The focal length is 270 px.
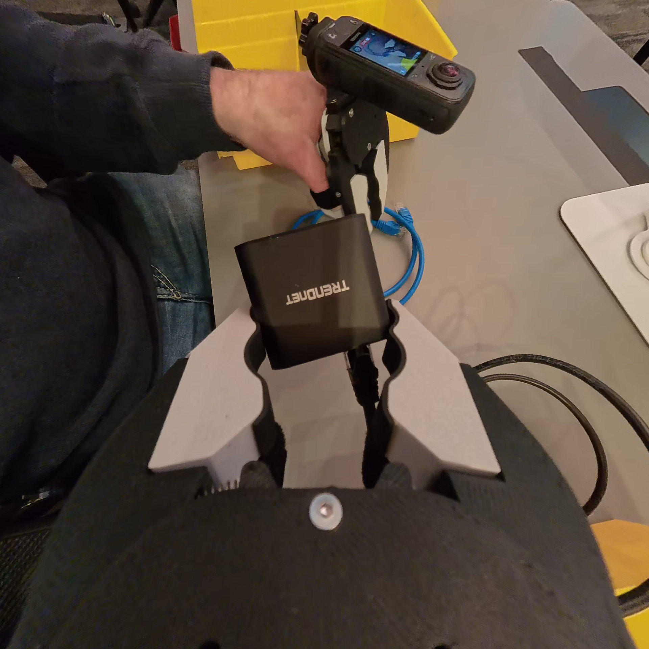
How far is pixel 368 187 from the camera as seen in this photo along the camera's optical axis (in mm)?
304

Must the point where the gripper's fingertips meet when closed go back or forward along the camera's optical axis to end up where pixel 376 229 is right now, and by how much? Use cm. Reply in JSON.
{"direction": "forward", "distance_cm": 19.8}

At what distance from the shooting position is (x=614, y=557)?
176 millimetres

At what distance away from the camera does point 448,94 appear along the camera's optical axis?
177 millimetres

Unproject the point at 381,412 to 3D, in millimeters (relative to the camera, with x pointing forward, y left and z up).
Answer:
(75, -16, -24)

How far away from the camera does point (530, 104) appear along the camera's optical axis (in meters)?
0.43

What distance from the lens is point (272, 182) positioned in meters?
0.38

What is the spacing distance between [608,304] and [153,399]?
444 millimetres

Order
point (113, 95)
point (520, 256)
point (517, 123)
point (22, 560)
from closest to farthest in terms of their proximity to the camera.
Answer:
point (22, 560), point (113, 95), point (520, 256), point (517, 123)

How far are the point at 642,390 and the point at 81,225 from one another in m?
0.60

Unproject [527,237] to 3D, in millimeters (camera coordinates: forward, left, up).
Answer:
(346, -258, 111)

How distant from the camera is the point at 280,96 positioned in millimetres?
223

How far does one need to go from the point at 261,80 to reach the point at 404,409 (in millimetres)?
276

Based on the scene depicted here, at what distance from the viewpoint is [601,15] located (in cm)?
178.6

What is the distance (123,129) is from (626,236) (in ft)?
1.85

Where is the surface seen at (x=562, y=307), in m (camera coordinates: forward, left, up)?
(0.311, -0.272, 0.019)

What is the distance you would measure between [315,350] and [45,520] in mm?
233

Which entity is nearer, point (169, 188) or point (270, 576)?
point (270, 576)

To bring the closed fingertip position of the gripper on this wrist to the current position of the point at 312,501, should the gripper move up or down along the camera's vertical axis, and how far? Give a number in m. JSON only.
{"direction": "down", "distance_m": 0.048}

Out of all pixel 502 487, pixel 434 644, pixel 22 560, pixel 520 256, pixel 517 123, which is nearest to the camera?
pixel 434 644

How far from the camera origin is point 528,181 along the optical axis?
37.8 centimetres

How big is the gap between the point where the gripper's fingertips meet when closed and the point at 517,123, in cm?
49.6

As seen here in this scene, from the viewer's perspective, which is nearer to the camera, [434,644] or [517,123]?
[434,644]

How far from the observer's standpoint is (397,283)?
12.28 inches

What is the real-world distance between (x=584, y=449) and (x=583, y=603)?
30.8 centimetres

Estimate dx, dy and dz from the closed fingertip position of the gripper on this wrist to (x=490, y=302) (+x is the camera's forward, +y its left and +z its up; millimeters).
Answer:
(161, -191, 11)
